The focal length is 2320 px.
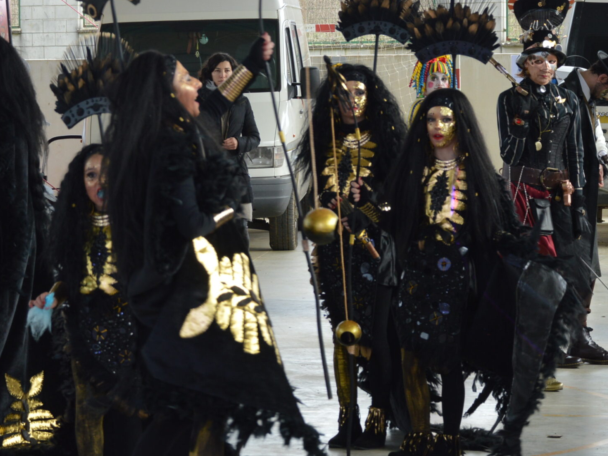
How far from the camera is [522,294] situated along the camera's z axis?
915cm

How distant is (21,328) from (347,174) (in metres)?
1.59

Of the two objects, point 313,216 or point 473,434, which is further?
point 473,434

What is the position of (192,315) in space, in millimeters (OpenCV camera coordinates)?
(-339, 267, 7079)

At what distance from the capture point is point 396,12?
10442 millimetres

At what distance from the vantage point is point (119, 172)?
7142mm

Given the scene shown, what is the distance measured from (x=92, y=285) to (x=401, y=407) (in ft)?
7.71

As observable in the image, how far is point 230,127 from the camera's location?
15420mm

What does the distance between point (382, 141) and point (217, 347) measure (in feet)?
11.1

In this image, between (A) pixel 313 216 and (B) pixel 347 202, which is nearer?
(A) pixel 313 216

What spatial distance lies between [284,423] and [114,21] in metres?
1.70

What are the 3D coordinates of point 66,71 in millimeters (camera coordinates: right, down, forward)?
(-949, -624, 9240)

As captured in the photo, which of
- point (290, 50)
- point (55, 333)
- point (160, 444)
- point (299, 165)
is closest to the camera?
point (160, 444)

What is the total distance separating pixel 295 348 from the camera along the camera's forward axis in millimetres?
14577

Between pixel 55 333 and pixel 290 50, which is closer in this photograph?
pixel 55 333

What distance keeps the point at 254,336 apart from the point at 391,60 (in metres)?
26.6

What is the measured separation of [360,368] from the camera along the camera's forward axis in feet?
34.4

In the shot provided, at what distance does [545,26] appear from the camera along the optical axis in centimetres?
1541

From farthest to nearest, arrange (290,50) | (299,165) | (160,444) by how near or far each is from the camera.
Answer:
(290,50)
(299,165)
(160,444)

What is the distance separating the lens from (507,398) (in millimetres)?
9574

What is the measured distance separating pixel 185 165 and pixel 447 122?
2.58m

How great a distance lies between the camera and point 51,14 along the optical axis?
37403 millimetres

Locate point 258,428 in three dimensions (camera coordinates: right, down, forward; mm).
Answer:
(-138, 609, 7056)
